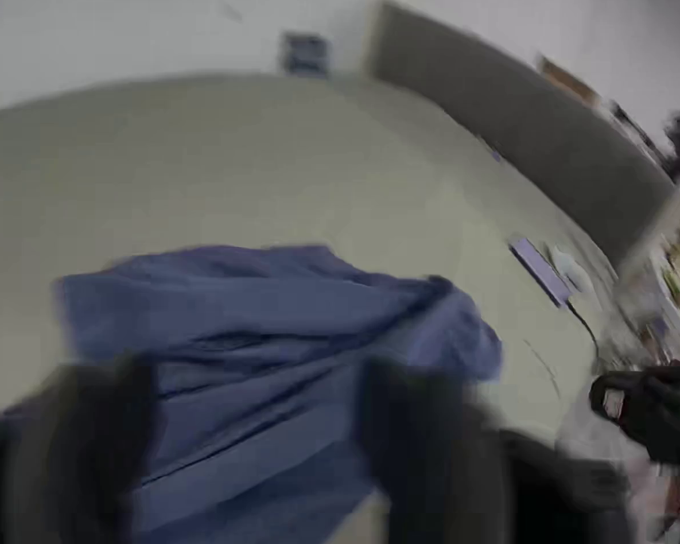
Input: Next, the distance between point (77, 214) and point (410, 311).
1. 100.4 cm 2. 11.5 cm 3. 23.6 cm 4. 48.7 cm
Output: 4.
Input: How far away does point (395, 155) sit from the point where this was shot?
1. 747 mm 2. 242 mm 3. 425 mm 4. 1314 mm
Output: 1.
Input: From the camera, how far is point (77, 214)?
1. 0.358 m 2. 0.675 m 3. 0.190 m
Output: 1.
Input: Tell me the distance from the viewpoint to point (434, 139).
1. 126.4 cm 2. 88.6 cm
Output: 2.
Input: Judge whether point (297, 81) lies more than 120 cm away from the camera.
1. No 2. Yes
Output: 1.
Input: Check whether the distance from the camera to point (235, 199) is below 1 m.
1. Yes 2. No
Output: 1.
